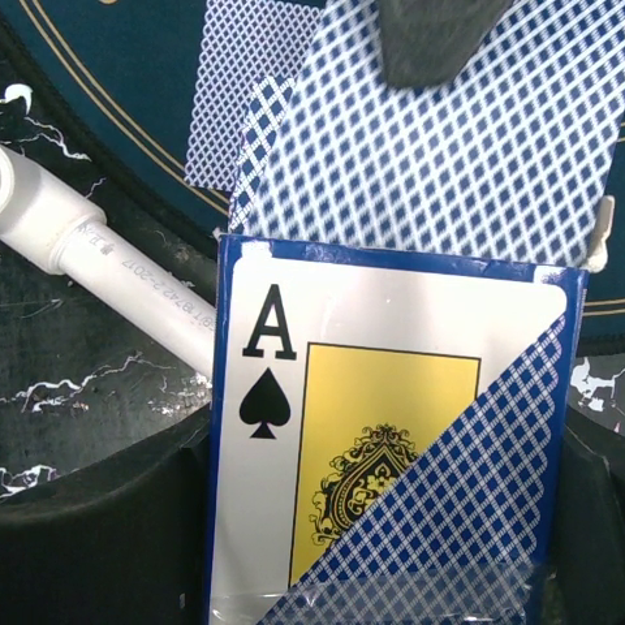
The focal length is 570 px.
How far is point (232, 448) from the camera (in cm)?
9.9
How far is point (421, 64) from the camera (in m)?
0.100
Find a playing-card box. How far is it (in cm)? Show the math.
Location: (389, 383)
Opposite edges: (214, 428), (555, 459)
Size in the image = sqrt((555 - 214)^2 + (459 - 428)^2) = 342 px
Actual size: about 6.2 cm
Distance from the camera = focal length * actual size / size in the image = 570 * 6.2 / 342 = 10.3 cm
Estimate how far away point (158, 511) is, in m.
0.078
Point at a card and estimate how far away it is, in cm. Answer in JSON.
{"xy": [370, 335], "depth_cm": 9.9}
